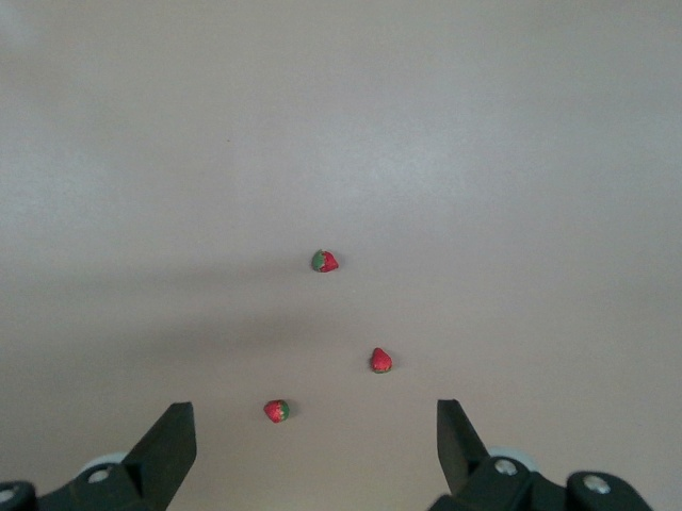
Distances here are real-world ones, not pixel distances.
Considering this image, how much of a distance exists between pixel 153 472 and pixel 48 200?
607 mm

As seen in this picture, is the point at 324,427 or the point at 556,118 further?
the point at 324,427

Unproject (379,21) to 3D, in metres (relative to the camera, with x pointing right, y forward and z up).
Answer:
(0.050, 0.562, 0.323)

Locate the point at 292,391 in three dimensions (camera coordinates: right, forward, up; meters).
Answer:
(-0.079, 0.636, -0.207)

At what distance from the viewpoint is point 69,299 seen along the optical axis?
1.977 feet

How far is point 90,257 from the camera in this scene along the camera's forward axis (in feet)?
1.953

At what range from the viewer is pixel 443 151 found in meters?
0.589

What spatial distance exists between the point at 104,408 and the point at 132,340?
0.119 meters

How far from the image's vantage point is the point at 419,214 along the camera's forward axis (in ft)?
1.971

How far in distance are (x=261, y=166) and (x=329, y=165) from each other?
9.7cm

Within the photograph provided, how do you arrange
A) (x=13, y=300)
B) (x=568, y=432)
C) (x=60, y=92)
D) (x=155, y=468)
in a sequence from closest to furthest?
1. (x=155, y=468)
2. (x=60, y=92)
3. (x=13, y=300)
4. (x=568, y=432)

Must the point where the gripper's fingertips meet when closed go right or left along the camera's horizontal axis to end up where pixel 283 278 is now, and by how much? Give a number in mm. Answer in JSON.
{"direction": "left", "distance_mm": 77}

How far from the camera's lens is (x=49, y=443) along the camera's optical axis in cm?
63.0

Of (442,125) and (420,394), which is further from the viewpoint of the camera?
(420,394)

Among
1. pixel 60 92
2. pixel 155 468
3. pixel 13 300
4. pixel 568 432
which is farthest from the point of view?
pixel 568 432

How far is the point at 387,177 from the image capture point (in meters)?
0.592

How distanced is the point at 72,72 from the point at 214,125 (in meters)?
0.202

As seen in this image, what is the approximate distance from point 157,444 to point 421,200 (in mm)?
524

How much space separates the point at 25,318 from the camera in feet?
1.982

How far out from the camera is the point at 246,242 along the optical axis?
0.599 meters

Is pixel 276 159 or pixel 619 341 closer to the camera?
pixel 276 159

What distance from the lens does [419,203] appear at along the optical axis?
0.598 metres

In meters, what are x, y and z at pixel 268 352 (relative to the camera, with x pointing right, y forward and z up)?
(-0.115, 0.625, -0.145)

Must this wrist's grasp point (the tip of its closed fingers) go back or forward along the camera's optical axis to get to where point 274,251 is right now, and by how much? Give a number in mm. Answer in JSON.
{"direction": "forward", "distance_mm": 439}

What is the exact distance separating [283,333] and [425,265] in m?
0.235

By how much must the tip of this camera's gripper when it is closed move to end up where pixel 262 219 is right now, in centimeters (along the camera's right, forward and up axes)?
(-10.6, 43.2, 11.4)

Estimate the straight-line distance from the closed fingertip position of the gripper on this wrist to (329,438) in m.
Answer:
0.534
